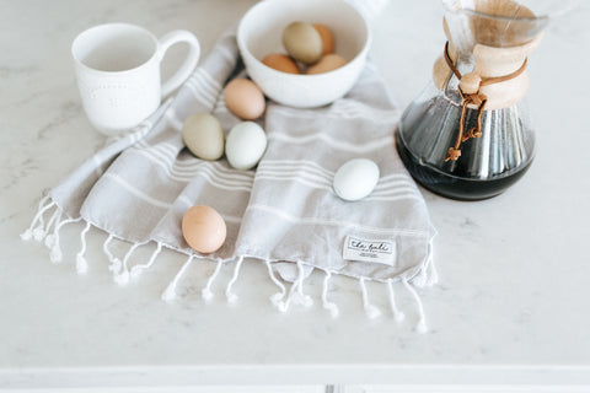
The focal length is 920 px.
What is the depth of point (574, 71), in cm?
117.6
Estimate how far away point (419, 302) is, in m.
0.908
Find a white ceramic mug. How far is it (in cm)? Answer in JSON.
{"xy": [125, 73], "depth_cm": 97.2}
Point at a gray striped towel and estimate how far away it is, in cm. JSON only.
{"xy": [261, 195], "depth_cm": 96.2}
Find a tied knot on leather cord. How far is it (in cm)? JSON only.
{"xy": [472, 98], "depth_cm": 89.8}
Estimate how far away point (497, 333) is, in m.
0.896
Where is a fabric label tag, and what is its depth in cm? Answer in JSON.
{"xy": [369, 251], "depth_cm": 93.4}
